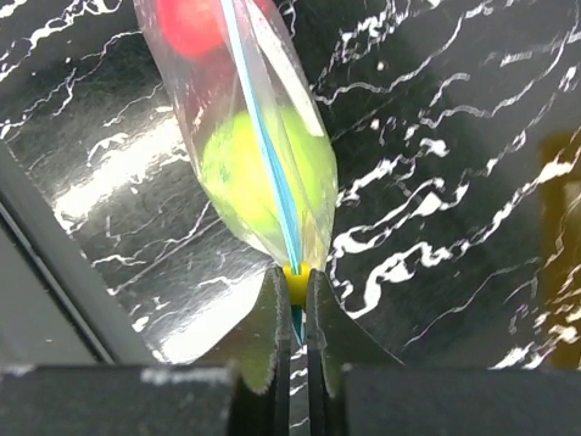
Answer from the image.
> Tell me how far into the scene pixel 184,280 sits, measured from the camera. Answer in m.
0.39
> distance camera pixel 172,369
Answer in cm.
3
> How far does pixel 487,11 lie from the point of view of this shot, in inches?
16
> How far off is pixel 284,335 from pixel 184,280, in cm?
31
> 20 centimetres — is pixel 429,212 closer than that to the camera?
Nope.
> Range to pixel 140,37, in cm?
40
